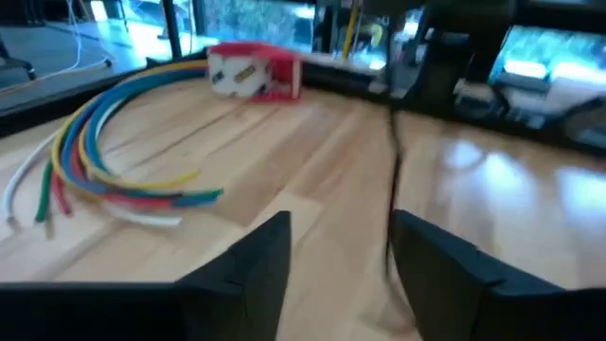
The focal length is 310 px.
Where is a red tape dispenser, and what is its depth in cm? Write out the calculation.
Pixel: (253, 67)
Opposite edges: (209, 71), (300, 71)
Apparent size = 300 - 209 = 91 px
Actual size ≈ 12.1 cm
Distance from the camera = focal length × actual size / apparent size = 310 × 12.1 / 91 = 41.2 cm
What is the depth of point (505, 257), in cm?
21.9
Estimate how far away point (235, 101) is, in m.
0.41
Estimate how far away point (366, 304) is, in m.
0.18
